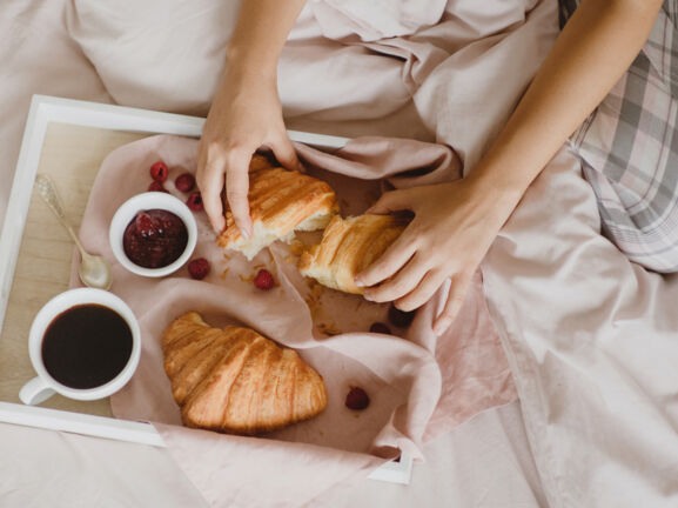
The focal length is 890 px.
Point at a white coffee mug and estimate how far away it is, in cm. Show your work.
Position in the image: (38, 334)
Edge pixels: (28, 403), (118, 298)
Size in the image = √((118 - 28)² + (403 - 298)²) = 138 px
Physical size ≈ 11.7 cm
Distance from the camera = focal length · physical size / size in the image = 890 · 11.7 / 138 = 75.5 cm
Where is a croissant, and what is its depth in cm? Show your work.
Position in the image: (237, 379)
Edge pixels: (162, 349), (323, 408)
Size in the image = √((323 - 162)² + (408 - 349)²) = 171 px
Physical size ≈ 14.9 cm
Distance from the camera = focal length · physical size / size in the image = 890 · 14.9 / 171 = 77.5 cm
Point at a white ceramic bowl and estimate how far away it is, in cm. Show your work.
Position in the image: (148, 205)
Edge pixels: (108, 239), (194, 219)
Size in the image = √((194 - 108)² + (239 - 219)²) = 88 px
Physical size ≈ 8.0 cm
Distance from the camera = focal length · physical size / size in the image = 890 · 8.0 / 88 = 80.9 cm
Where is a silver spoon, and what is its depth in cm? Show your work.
Position in the image: (88, 261)
Edge pixels: (38, 175), (105, 288)
Size in the image = √((105 - 38)² + (288 - 175)²) = 131 px
Physical size ≈ 11.8 cm
Distance from the camera = focal length · physical size / size in the image = 890 · 11.8 / 131 = 80.2 cm
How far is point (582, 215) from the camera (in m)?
0.809
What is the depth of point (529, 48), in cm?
84.5
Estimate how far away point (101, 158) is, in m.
0.860
